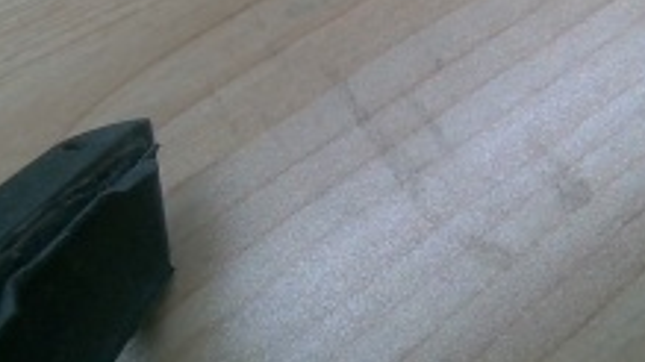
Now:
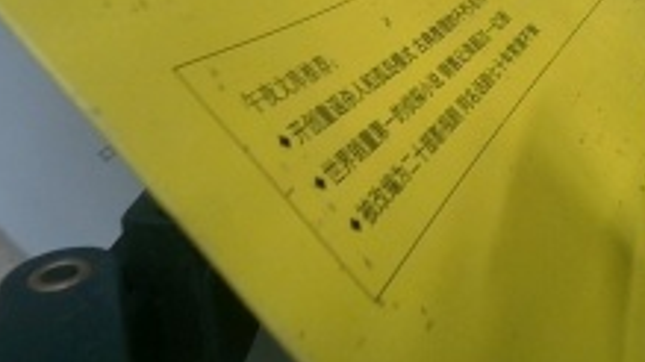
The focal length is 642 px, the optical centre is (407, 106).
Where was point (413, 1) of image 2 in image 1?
out of view
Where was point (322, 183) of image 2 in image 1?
out of view
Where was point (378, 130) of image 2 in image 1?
out of view
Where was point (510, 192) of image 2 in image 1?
out of view
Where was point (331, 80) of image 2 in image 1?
out of view
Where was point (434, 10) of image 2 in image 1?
out of view
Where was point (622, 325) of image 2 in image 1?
out of view
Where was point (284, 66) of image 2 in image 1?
out of view
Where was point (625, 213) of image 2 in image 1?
out of view
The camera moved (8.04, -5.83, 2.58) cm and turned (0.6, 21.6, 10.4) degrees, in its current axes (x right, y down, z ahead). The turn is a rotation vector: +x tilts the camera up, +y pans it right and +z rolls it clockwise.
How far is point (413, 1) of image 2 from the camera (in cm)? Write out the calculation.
In image 1: out of view, so can't triangulate
Depth by eye: about 11.6 cm
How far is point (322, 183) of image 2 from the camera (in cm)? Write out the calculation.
In image 1: out of view, so can't triangulate
Depth by eye: about 8.2 cm
